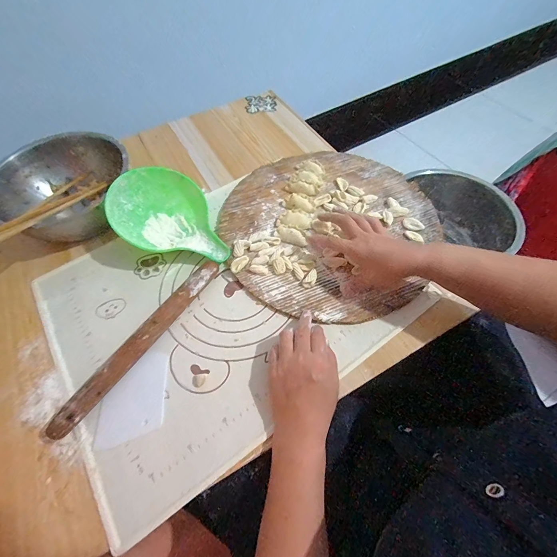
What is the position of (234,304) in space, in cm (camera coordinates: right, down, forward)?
(-6.5, 3.8, 43.5)

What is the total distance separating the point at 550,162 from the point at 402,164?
0.98 meters

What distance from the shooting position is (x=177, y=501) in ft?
1.01

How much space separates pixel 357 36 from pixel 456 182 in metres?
0.84

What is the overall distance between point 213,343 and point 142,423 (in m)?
0.13

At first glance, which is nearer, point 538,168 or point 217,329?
point 217,329

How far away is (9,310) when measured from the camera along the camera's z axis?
44.4 centimetres

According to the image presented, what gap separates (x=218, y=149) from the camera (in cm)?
63.1

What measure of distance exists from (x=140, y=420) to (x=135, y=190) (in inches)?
13.74

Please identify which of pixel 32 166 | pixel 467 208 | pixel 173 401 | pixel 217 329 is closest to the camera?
pixel 173 401

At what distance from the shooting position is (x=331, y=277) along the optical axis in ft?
1.44

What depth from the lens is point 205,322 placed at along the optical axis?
42.1 cm

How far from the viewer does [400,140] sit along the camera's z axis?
59.62 inches

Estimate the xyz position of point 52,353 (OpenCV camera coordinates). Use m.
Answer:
(-0.313, 0.104, 0.405)

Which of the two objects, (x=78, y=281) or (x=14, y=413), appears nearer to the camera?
(x=14, y=413)

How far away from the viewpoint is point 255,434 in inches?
13.61

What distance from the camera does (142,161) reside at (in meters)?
0.61

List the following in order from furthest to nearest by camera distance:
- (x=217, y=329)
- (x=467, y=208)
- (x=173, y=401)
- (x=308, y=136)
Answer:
(x=467, y=208) → (x=308, y=136) → (x=217, y=329) → (x=173, y=401)

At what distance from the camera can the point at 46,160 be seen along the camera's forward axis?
1.753 ft

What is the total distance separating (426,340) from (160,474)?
369 millimetres

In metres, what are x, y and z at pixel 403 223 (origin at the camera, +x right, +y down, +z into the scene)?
(0.207, -0.091, 0.485)

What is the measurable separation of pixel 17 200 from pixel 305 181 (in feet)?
1.69
